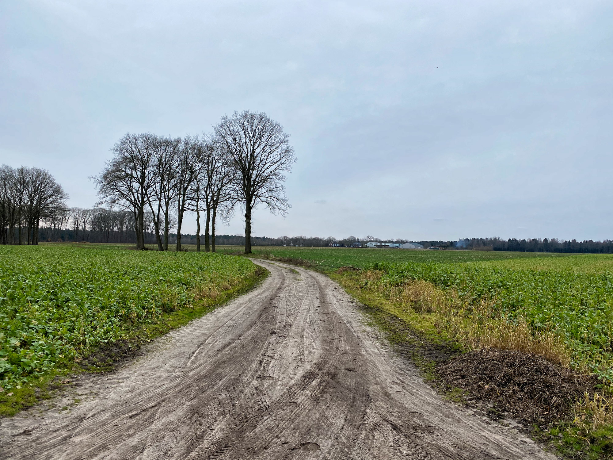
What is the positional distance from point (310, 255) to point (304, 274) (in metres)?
27.3

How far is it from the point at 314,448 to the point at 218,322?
6348mm

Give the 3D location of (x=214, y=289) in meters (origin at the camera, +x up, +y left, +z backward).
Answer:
(-2.61, 3.99, -13.02)

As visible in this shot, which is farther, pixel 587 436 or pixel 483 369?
pixel 483 369

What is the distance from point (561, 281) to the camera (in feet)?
46.4

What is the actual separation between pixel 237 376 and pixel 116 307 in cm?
512

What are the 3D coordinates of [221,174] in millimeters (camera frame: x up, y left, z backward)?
(7939, 12317, -43219)

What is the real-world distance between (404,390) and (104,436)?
4277 mm

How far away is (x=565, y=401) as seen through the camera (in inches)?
175

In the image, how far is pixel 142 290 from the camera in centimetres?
1016

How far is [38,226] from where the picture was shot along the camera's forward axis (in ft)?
212

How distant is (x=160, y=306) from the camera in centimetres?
1004

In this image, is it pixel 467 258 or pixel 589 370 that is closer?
pixel 589 370

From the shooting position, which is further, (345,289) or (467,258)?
(467,258)

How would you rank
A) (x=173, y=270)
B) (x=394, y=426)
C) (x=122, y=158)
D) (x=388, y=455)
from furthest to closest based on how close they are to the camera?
(x=122, y=158) > (x=173, y=270) > (x=394, y=426) > (x=388, y=455)

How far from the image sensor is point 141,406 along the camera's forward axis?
4.14 meters

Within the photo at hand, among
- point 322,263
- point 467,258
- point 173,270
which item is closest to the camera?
point 173,270

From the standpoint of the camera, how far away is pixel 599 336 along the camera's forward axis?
6887 mm

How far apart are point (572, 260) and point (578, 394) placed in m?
51.3

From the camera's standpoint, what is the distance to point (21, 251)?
27344 mm

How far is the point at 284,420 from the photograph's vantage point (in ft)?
12.6

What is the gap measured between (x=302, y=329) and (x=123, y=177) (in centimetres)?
4473

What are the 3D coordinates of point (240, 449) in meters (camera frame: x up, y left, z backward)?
(-2.39, 0.71, -3.26)
